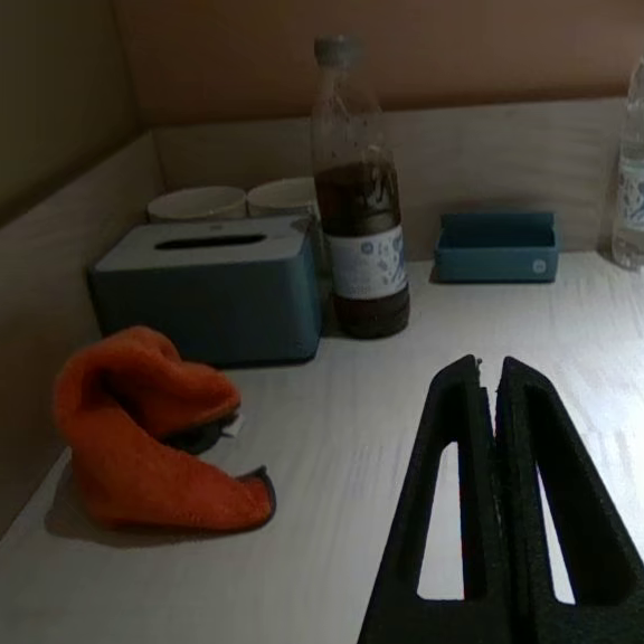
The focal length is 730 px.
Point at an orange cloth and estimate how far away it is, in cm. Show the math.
Position in the image: (148, 451)
Opposite edges: (117, 332), (190, 533)
Span in pixels = sqrt((190 - 117)^2 + (533 - 332)^2) = 214 px
Real span: about 12.7 cm
Distance from the camera = focal length * real span / span in pixels = 730 * 12.7 / 214 = 43.3 cm
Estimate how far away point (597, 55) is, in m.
0.674
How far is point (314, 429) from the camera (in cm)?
50.3
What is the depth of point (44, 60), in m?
0.519
